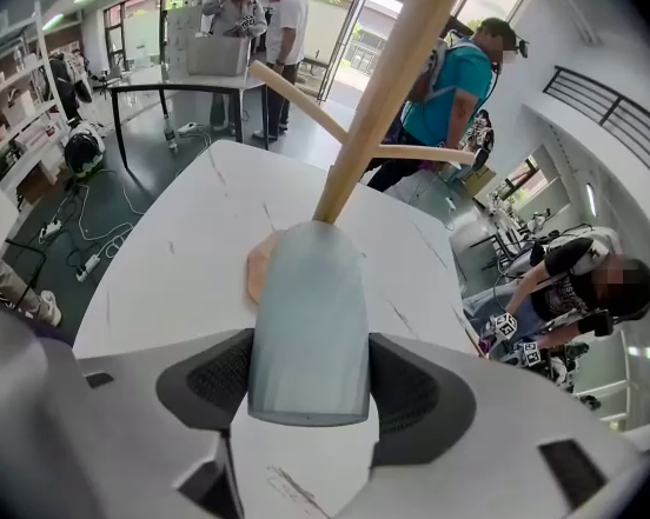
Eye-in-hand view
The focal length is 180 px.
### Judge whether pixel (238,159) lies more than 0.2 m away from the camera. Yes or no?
yes

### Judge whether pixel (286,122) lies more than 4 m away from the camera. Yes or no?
no

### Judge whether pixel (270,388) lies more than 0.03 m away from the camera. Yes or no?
yes

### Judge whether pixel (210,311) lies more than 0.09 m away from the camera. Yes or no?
yes

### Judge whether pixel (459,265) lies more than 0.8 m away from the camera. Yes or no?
yes

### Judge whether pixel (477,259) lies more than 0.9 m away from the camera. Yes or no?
yes

